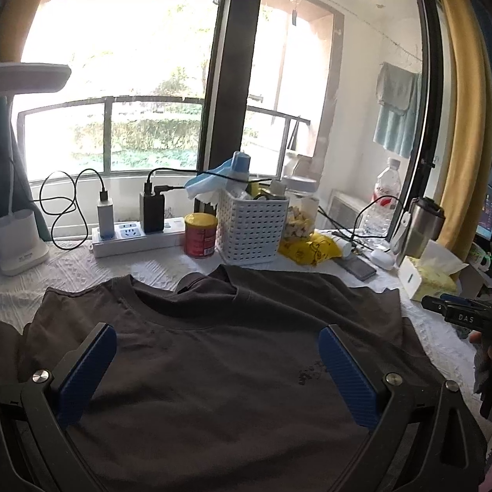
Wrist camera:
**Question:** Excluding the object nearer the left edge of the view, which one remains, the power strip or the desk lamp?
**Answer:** the power strip

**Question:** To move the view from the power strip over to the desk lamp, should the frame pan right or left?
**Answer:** left

